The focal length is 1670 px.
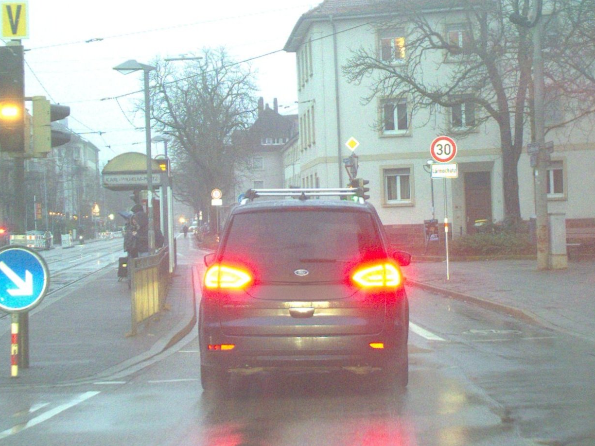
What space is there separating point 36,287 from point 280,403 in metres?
3.56

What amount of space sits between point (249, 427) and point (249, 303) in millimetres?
1007

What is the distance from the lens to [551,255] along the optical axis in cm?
3888

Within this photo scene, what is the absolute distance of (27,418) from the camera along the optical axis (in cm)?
1290

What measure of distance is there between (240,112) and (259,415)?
414 cm

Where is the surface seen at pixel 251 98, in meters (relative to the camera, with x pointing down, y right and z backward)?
(-1.24, -0.47, -16.71)

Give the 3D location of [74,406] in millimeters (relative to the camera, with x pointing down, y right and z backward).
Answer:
(1759, -2145, -16099)

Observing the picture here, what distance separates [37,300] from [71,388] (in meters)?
0.91

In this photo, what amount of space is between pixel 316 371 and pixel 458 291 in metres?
18.7

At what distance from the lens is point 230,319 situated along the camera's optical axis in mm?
16348

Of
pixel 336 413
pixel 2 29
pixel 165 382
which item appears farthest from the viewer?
pixel 2 29

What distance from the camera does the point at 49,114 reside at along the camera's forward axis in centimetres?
1684

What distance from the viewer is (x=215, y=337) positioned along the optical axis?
1364cm

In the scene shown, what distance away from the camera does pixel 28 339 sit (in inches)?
634

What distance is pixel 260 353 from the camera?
13721 mm

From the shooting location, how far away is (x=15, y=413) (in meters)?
13.2

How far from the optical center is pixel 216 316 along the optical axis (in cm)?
1623

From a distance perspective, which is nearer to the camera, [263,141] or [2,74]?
[263,141]

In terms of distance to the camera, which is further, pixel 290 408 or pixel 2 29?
pixel 2 29

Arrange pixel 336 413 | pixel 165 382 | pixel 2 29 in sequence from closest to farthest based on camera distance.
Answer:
pixel 336 413
pixel 165 382
pixel 2 29

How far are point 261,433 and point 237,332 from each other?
2.80 ft

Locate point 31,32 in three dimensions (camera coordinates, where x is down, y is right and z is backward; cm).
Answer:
(-194, -271, -1708)

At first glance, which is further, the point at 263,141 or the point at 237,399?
the point at 237,399
